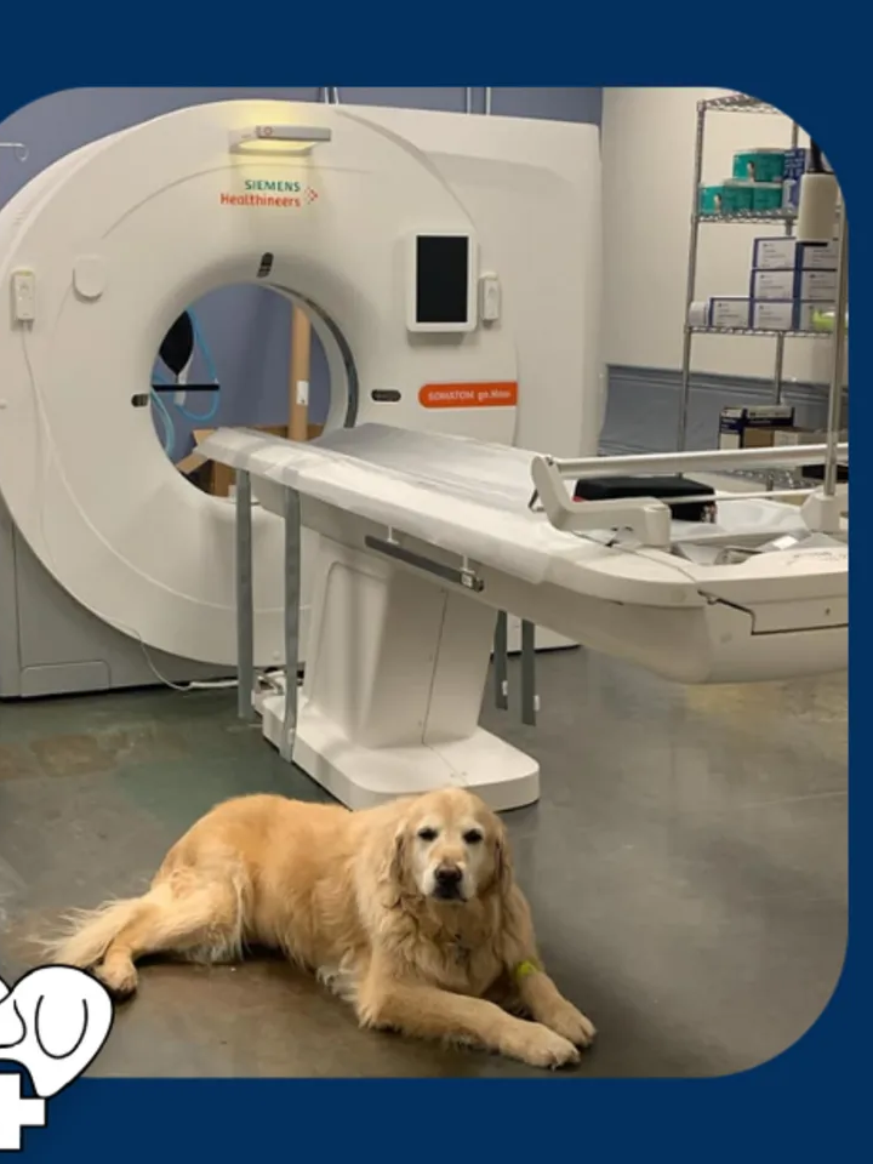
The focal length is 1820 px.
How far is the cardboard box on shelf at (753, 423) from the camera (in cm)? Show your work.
Opposite edges: (718, 429), (794, 426)
Actual span ≈ 13.0 cm
Span in pixels = √((794 − 718)² + (429 − 426)²) = 76 px
Distance from the camera = focal length × actual span / span in pixels = 1820 × 13.0 / 76 = 311.3 cm
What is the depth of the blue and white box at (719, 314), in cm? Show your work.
Opposite edges: (688, 313), (750, 312)
Actual span ≈ 12.2 cm
Span in pixels = √((750 − 688)² + (313 − 312)²) = 62 px
Distance from the camera = focal length × actual span / span in pixels = 1820 × 12.2 / 62 = 358.1 cm
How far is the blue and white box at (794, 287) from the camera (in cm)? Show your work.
Opposite edges: (749, 286), (837, 286)
Actual span ≈ 16.2 cm
Span in pixels = 837 − 749 = 88 px
Distance from the camera = focal length × actual span / span in pixels = 1820 × 16.2 / 88 = 335.0 cm
